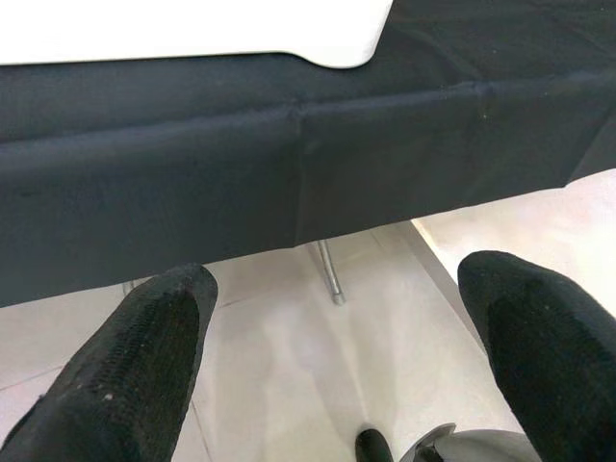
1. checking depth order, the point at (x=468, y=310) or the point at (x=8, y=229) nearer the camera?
The point at (x=468, y=310)
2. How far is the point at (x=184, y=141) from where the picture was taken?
Around 8.5 in
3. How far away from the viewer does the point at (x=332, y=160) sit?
Around 10.1 in
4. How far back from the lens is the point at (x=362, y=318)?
Around 38.7 in
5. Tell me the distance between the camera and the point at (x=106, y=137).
Around 8.0 in
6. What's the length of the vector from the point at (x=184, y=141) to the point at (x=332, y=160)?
Around 3.7 in
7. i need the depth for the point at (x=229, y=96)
Around 9.1 in
